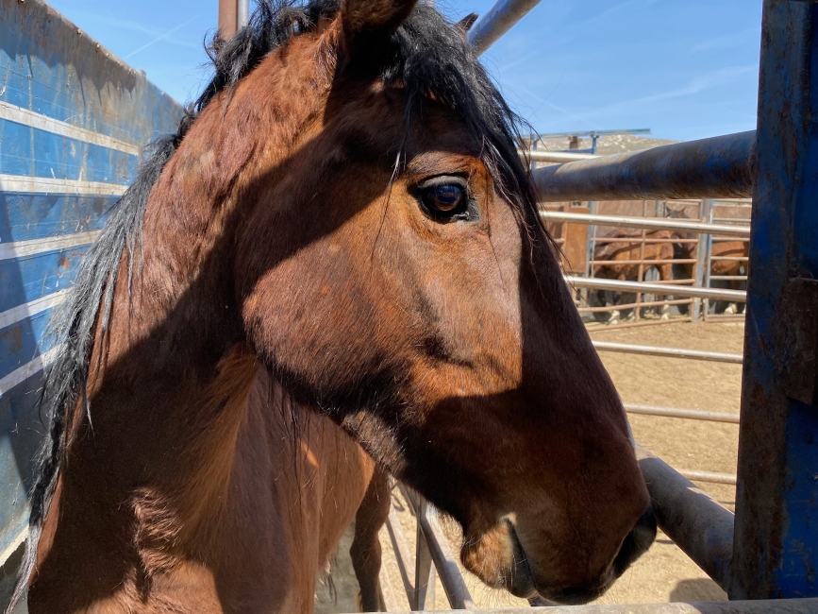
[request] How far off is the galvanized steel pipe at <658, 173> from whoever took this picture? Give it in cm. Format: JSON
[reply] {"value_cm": 121.6}
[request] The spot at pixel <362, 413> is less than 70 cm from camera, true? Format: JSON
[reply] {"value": false}
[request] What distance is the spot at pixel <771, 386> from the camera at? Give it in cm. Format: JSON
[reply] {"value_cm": 99.2}
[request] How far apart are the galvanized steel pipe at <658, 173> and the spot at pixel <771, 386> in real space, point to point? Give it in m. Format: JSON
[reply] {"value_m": 0.442}
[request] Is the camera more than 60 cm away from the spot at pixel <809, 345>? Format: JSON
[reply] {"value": true}
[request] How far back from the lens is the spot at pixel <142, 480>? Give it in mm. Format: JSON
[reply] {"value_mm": 1312}
